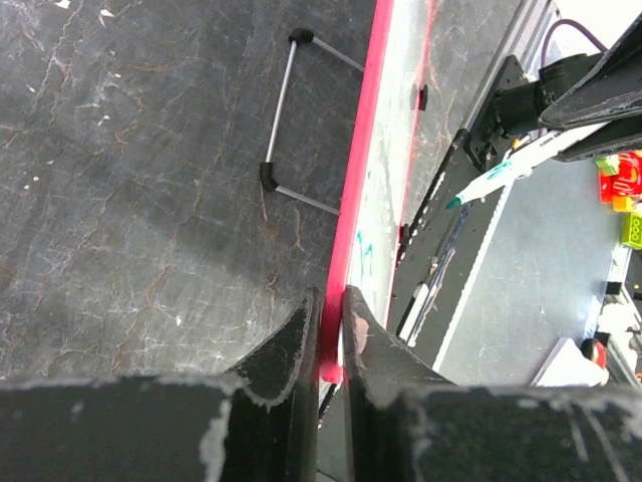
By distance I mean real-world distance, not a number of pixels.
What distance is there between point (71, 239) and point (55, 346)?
6.9 centimeters
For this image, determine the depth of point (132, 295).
30.8 centimeters
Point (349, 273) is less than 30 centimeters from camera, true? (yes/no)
yes
